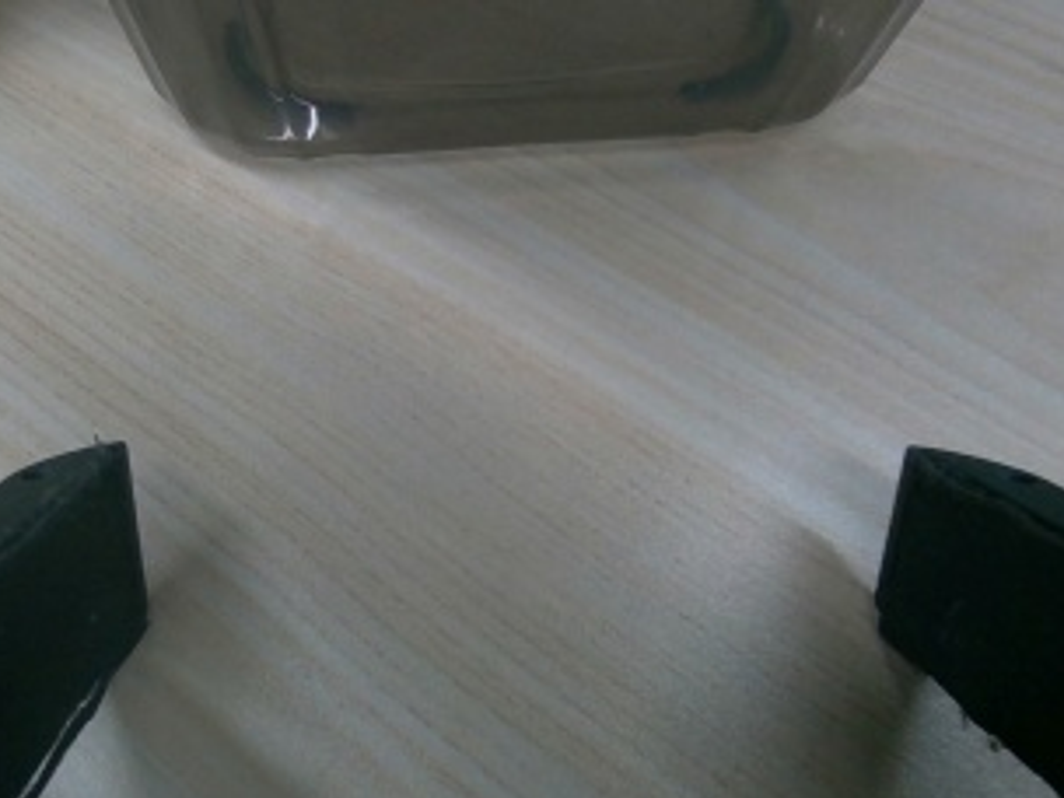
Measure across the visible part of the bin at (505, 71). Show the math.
True size ~ 11.4 cm
Opposite edges: (152, 78), (862, 78)
Apparent size = 862 - 152 = 710 px
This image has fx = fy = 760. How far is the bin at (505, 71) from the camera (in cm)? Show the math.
Depth = focal length * true size / apparent size = 760 * 11.4 / 710 = 12.2 cm
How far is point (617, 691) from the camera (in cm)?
9.1
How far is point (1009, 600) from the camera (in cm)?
6.8
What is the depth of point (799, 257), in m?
0.121
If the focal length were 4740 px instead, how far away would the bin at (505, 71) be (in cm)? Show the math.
Depth = focal length * true size / apparent size = 4740 * 11.4 / 710 = 76.1 cm
